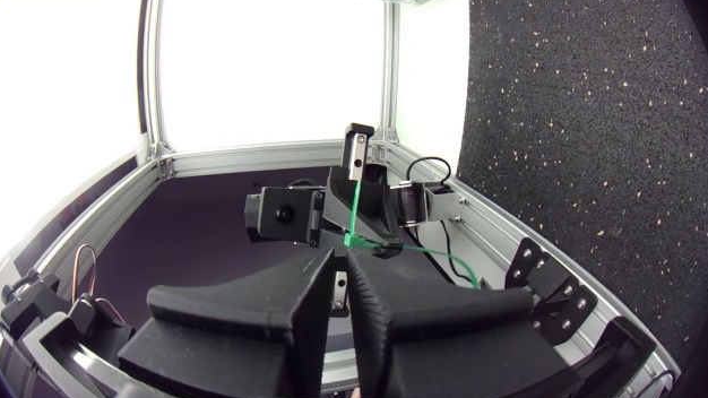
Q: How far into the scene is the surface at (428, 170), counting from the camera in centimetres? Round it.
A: That's 58 centimeters.
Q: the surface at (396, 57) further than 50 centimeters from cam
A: yes
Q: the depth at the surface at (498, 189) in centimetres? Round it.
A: Roughly 40 centimeters from the viewpoint.
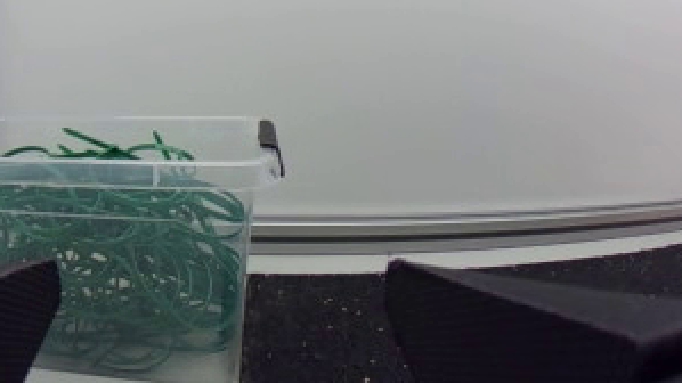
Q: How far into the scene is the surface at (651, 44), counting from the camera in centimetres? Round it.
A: That's 68 centimeters.
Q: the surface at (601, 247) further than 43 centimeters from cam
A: yes
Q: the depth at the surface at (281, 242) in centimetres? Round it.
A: Roughly 62 centimeters from the viewpoint.
